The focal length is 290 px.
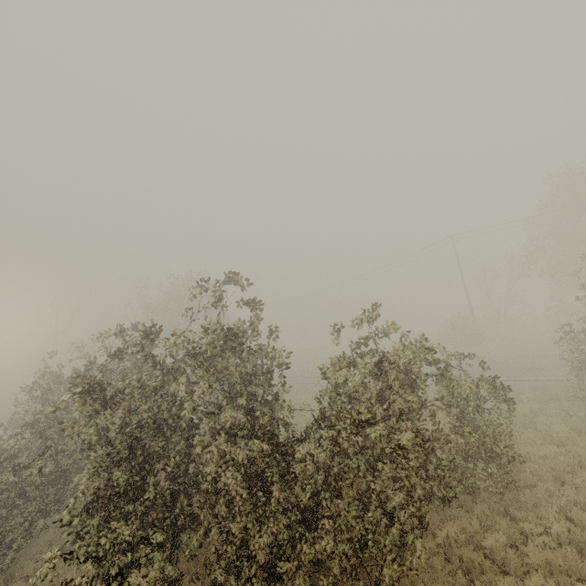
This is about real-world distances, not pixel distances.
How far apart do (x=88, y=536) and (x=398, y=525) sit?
250 inches

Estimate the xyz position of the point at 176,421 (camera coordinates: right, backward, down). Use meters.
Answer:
(-3.33, -8.36, 3.67)

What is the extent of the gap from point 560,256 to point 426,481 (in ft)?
91.2

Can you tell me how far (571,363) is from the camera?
40.8ft

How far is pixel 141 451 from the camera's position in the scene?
749cm

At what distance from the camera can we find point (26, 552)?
1004 cm

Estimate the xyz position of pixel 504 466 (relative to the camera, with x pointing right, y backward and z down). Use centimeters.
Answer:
(632, -877, 520)

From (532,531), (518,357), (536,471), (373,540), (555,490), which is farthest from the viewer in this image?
(518,357)

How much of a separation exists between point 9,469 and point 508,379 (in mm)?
23669

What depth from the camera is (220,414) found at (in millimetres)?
8141

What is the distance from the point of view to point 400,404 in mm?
6375

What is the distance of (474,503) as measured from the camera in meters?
7.89

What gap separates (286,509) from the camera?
676cm

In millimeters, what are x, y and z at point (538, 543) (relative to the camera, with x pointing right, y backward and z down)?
(5388, -6422, 5489)

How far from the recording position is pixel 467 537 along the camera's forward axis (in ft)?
22.5

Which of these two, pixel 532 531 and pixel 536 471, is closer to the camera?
pixel 532 531

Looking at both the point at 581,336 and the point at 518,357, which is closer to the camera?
the point at 581,336

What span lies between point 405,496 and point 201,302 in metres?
28.4

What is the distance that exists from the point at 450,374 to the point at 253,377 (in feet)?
16.5

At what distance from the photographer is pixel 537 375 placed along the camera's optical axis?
17.2 m

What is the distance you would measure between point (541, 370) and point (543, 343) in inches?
347

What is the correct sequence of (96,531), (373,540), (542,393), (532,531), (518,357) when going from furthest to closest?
(518,357)
(542,393)
(532,531)
(96,531)
(373,540)

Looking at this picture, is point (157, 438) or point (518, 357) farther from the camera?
point (518, 357)
